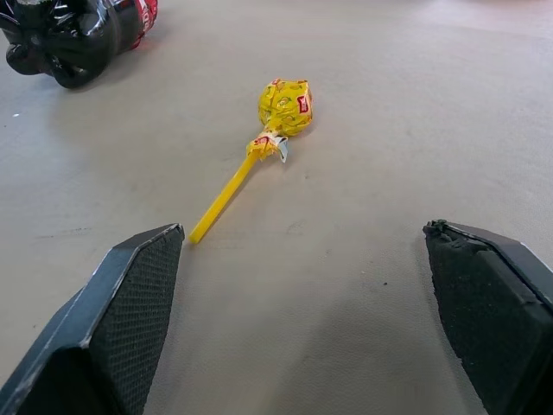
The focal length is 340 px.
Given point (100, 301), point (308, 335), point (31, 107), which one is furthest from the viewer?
point (31, 107)

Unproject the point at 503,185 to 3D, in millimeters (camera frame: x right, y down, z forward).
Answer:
(82, -8, 120)

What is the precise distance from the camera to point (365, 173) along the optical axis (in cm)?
12.7

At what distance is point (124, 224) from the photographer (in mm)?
121

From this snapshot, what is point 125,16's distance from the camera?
196mm

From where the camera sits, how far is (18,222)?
0.127 m

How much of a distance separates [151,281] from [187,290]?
0.083 feet

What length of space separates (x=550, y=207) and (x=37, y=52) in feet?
0.789

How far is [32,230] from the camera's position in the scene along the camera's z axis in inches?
4.88

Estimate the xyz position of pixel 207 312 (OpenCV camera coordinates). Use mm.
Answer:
(-18, 30, 97)

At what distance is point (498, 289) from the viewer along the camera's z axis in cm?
6.5

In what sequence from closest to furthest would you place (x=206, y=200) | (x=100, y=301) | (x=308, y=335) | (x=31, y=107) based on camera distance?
1. (x=100, y=301)
2. (x=308, y=335)
3. (x=206, y=200)
4. (x=31, y=107)

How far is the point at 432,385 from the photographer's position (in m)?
0.082

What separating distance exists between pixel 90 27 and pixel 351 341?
197 mm

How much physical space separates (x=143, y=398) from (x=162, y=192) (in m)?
0.076

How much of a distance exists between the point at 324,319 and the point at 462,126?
104 millimetres

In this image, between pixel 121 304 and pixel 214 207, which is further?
pixel 214 207

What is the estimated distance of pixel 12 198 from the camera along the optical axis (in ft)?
0.446

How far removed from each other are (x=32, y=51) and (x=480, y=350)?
230 millimetres

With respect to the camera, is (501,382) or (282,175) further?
(282,175)

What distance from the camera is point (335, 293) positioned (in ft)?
0.319

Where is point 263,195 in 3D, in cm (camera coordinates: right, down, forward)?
(-0.3, -0.4, 12.4)
